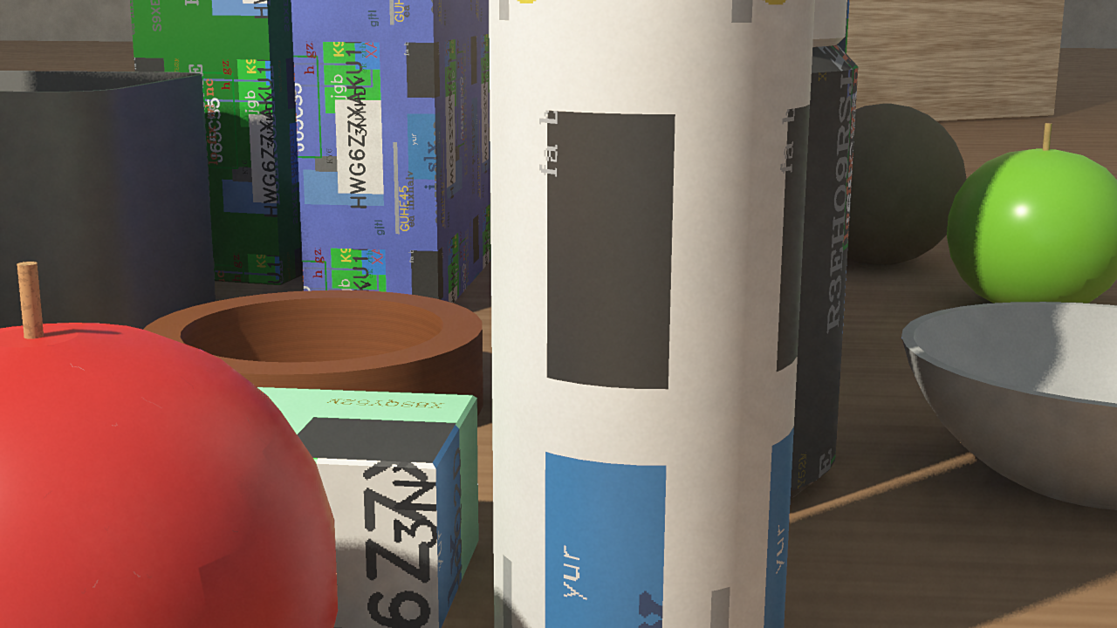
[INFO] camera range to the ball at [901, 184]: 553 millimeters.
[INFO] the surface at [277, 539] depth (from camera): 170 millimeters.
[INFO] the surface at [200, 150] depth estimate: 495 millimeters.
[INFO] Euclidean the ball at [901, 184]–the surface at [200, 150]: 288 millimeters.
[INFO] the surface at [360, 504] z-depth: 243 millimeters.
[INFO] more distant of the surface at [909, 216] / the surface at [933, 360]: The surface at [909, 216].
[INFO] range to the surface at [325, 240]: 484 millimeters.
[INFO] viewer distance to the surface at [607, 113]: 193 millimeters.
